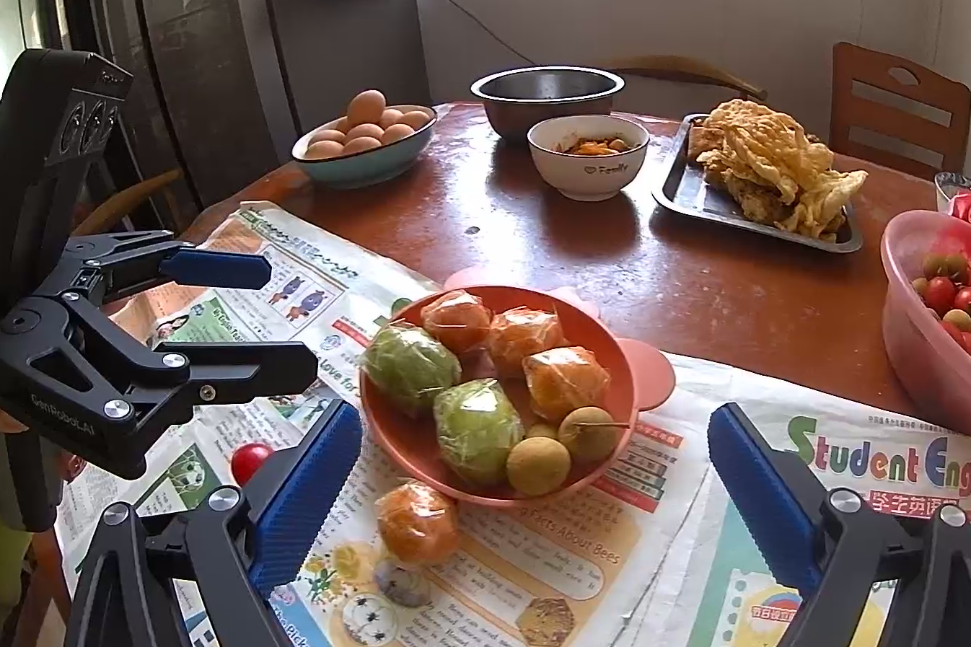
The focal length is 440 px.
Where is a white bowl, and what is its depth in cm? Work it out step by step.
Position in the image: (576, 176)
Edges: (532, 158), (644, 158)
Size in the image = 644 - 532 = 112 px
Actual size ≈ 10.0 cm
Depth = focal length × actual size / size in the image = 440 × 10.0 / 112 = 39.3 cm
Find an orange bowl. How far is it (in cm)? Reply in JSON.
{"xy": [640, 371], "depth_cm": 22.5}
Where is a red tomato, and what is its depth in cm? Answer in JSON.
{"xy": [248, 456], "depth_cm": 19.0}
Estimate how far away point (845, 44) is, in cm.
70.7
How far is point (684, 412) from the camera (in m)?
0.227
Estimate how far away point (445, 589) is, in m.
0.163
